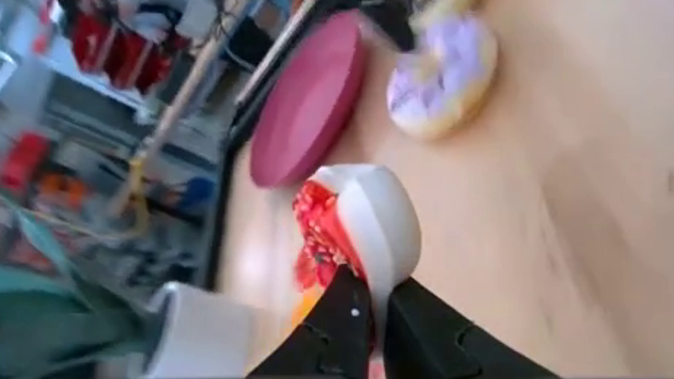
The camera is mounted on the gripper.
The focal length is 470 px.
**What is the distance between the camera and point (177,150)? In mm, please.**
2918 mm

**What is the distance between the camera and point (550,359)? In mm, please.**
188 mm

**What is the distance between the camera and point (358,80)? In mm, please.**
426 mm

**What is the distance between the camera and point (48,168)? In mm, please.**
2629 mm

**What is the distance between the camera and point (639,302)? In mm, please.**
170 mm

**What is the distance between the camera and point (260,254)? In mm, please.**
475 mm

